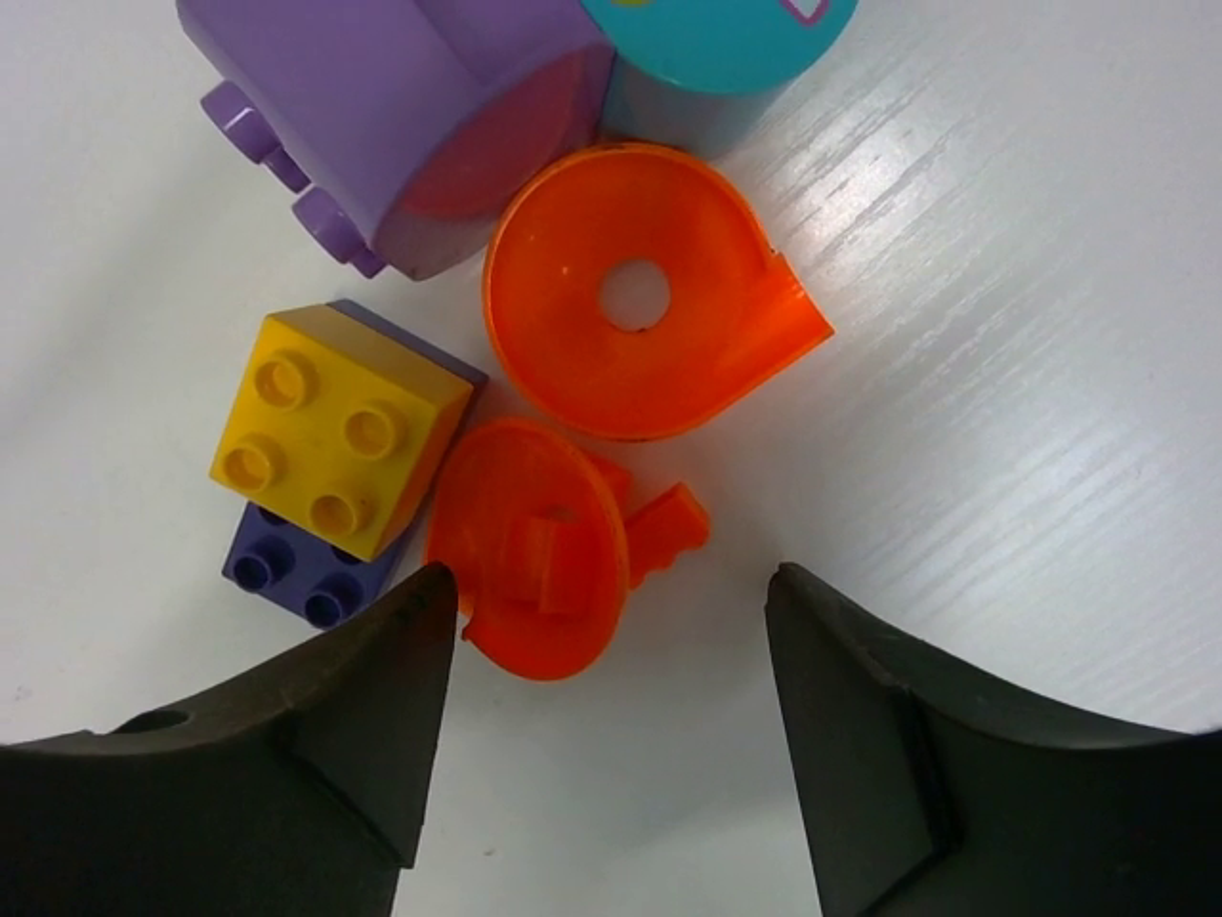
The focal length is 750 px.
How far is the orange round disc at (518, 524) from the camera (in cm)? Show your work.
True span ≈ 4.7 cm
Edge pixels: (475, 432), (586, 665)
Span in the image = √((586 - 475)² + (665 - 432)²) = 258 px
Depth = focal length × true span / span in the image = 750 × 4.7 / 258 = 13.7 cm
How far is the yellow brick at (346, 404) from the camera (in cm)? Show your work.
True span ≈ 3.5 cm
Edge pixels: (288, 520), (381, 335)
Span in the image = √((381 - 288)² + (520 - 335)²) = 207 px
Depth = focal length × true span / span in the image = 750 × 3.5 / 207 = 12.7 cm
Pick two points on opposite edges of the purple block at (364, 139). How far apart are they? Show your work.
True span ≈ 5.0 cm
Edge pixels: (233, 139), (592, 139)
Span in the image = 592 - 233 = 359 px
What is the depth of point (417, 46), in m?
0.074
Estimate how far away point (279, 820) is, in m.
0.071
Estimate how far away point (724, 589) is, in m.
0.152
